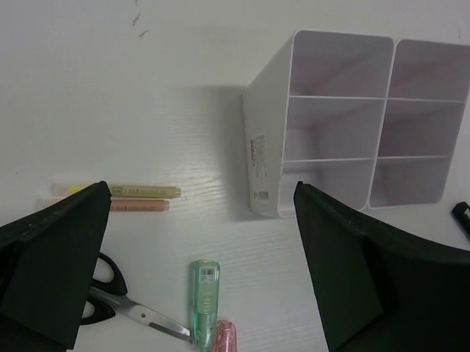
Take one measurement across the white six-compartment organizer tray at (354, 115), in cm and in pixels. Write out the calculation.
True span ~ 21.4 cm
Edge pixels: (244, 119), (456, 137)
Span in pixels = sqrt((456 - 244)**2 + (137 - 119)**2) = 213 px
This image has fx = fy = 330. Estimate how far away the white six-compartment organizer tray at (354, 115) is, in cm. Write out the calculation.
Distance from the camera = focal length * true span / span in pixels = 330 * 21.4 / 213 = 33.2 cm
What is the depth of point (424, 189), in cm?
35.8
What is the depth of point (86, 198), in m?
0.123
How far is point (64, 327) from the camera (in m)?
0.105
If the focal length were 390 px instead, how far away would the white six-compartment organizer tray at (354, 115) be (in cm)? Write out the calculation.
Distance from the camera = focal length * true span / span in pixels = 390 * 21.4 / 213 = 39.2 cm
